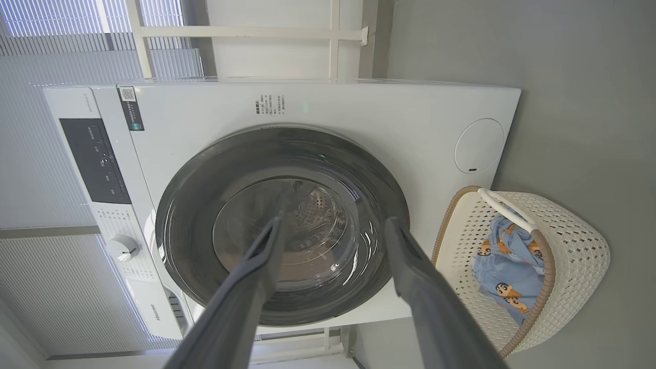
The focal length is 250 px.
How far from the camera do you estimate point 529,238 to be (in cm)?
36.0

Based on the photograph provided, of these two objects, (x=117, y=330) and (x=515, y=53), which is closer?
(x=515, y=53)

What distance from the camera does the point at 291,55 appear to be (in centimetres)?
106.0

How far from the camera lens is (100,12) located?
822 mm

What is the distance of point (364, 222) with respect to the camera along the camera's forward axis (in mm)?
468

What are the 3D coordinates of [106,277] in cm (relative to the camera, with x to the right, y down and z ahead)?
(-113.7, 49.0, 124.5)

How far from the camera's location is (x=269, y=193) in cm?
48.4

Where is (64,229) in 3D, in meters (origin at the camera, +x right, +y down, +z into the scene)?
(-1.230, 0.222, 1.112)

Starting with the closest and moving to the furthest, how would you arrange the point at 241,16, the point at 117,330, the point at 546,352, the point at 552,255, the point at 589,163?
the point at 552,255, the point at 589,163, the point at 546,352, the point at 241,16, the point at 117,330

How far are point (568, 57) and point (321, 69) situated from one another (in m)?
0.891

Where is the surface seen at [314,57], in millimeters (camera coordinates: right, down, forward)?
(-55, -533, 1075)

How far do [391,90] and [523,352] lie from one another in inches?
22.00

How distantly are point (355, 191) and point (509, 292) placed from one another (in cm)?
32.5

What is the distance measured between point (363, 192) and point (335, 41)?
85.3 cm

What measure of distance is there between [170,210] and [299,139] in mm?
233

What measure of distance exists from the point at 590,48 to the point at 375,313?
663mm

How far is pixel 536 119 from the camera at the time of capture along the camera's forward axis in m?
0.422

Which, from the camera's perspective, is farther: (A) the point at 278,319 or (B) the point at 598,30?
(A) the point at 278,319

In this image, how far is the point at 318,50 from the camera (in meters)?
1.064

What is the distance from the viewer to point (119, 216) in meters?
0.440

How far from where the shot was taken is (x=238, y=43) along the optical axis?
39.90 inches

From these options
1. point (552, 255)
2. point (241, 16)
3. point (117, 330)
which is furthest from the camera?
point (117, 330)

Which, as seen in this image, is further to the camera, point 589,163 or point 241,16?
point 241,16
